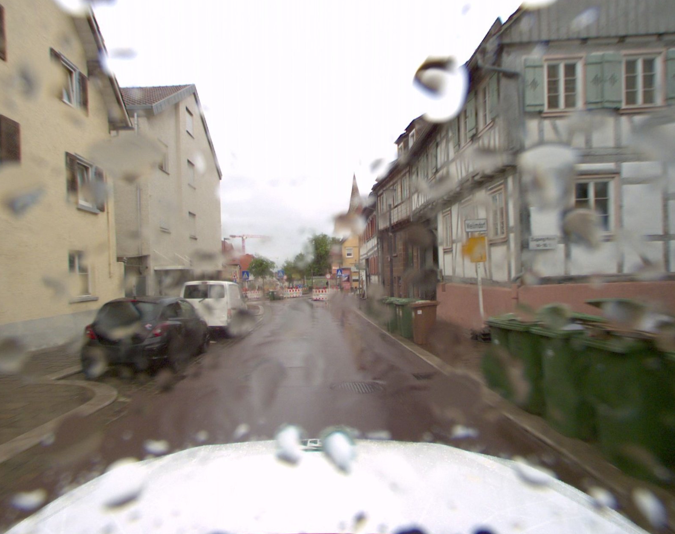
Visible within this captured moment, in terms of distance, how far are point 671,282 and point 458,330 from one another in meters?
5.13

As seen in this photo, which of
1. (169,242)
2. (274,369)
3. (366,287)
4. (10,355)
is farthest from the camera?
(366,287)

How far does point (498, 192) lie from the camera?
10.9 meters

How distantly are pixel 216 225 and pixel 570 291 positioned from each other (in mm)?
23179

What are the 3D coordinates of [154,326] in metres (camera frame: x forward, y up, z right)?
(7.26, -1.08, -3.33)

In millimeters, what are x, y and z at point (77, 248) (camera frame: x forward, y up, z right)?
(11831, 540, -7757)

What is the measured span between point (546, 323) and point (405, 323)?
7.60 meters

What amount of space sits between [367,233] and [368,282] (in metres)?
4.84

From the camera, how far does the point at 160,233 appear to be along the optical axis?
60.3 ft

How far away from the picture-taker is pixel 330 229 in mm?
39230

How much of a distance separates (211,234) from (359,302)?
12747 millimetres

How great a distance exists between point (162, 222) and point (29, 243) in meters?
9.29

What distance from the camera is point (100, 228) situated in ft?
43.4

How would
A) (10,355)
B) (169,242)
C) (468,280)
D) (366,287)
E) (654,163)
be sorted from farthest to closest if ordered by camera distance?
(366,287) > (169,242) > (468,280) > (654,163) > (10,355)

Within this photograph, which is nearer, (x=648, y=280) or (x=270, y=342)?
(x=648, y=280)

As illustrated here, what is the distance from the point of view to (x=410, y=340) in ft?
38.0

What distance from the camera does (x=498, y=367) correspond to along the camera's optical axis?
560 centimetres

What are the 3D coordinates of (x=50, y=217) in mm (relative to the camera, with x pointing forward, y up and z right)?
(10686, 1302, -7717)

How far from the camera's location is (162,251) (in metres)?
18.6

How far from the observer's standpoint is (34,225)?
1003 centimetres

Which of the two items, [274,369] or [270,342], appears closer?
[274,369]

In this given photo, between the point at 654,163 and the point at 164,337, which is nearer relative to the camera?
the point at 164,337

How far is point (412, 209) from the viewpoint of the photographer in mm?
20138
